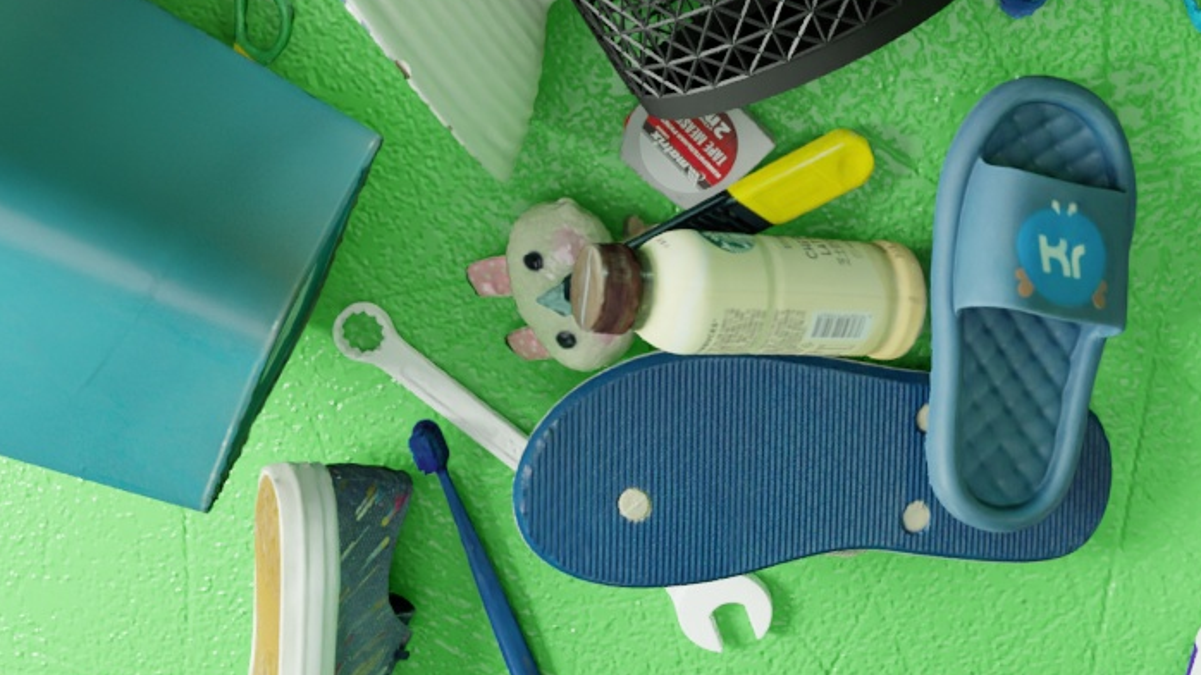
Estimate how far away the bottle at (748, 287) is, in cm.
72.4
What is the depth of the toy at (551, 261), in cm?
77.2
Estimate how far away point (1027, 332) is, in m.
0.70
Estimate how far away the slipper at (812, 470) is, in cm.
77.4
